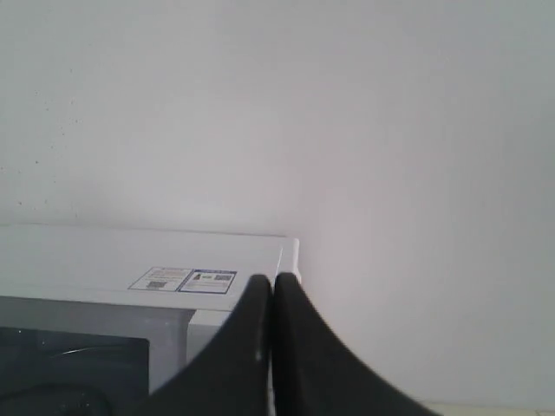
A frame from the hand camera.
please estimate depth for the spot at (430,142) approx. 587 millimeters
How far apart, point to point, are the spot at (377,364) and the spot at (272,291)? approx. 609 millimeters
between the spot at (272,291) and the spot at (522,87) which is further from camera the spot at (522,87)
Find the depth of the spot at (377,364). approx. 645 millimeters
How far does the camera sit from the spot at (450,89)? approx. 574 millimeters
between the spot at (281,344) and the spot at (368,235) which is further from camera the spot at (368,235)
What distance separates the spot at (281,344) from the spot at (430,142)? approx. 548 millimeters
